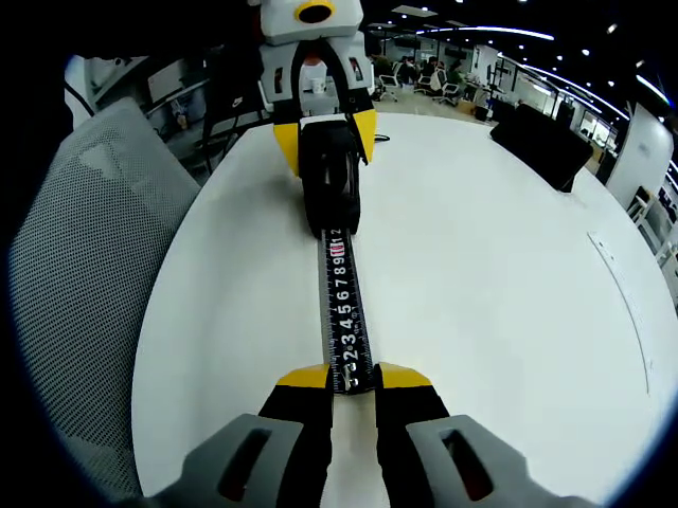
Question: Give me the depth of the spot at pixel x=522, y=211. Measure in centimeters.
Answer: 22.3 centimeters

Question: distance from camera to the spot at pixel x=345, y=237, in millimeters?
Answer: 175 millimeters

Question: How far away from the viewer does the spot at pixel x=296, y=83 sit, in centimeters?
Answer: 13.9 centimeters

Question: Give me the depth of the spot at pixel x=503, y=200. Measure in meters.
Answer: 0.235 meters

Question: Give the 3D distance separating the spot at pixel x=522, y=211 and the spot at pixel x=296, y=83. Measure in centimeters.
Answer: 29.6 centimeters

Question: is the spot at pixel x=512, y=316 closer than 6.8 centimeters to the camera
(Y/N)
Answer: N

